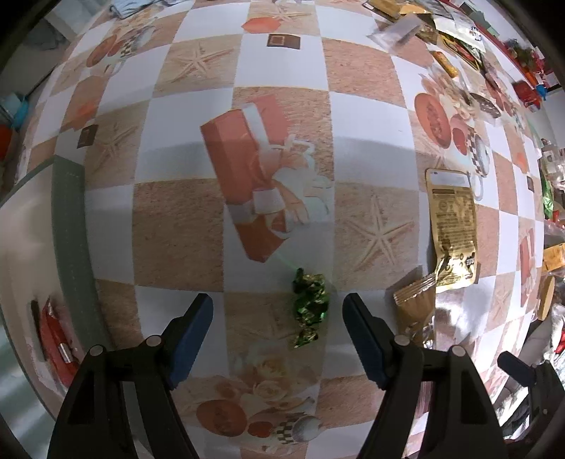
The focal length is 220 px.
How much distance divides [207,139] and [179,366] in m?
0.11

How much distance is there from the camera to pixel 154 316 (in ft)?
0.37

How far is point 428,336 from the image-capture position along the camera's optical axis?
4.40 inches

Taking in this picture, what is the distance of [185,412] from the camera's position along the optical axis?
118 mm

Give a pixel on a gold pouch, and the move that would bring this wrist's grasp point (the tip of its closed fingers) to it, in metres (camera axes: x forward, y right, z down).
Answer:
(453, 229), offset (-0.016, 0.122, -0.042)

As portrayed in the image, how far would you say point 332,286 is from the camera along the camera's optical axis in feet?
0.38

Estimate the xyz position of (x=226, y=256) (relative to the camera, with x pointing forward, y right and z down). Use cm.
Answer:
(11.3, -2.7, 0.9)

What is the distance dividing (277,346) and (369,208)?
0.10m

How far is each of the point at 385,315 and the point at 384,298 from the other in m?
0.01

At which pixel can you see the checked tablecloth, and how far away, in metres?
(370, 115), 0.111 metres

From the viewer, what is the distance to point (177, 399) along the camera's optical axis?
11.8 centimetres

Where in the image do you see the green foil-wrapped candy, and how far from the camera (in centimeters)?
(308, 307), 11.1 centimeters

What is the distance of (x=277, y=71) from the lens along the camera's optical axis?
108 mm

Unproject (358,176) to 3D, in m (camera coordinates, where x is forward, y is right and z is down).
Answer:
(0.113, 0.046, -0.036)

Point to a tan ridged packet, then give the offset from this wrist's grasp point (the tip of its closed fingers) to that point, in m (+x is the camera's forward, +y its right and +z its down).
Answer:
[415, 304], offset (-0.018, 0.087, 0.006)

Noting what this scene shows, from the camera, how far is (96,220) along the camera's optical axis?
10.5 centimetres

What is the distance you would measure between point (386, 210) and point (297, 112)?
3.04 inches

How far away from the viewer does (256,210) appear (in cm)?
11.2
